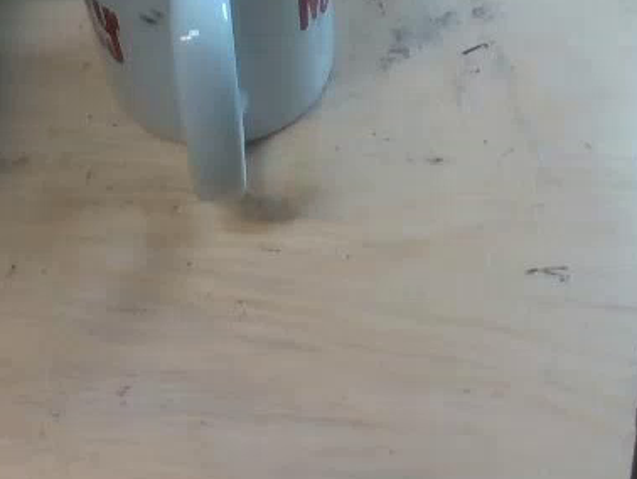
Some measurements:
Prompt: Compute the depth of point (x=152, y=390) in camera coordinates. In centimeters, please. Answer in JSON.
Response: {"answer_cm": 29.6}

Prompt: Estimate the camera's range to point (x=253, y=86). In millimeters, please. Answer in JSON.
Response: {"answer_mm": 325}

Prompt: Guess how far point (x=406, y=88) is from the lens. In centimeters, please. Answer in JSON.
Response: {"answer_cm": 35.5}

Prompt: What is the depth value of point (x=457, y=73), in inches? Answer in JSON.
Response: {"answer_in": 14.1}

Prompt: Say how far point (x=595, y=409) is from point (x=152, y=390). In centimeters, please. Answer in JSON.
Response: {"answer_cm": 12.3}

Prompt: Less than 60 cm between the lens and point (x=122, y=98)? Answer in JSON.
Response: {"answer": true}

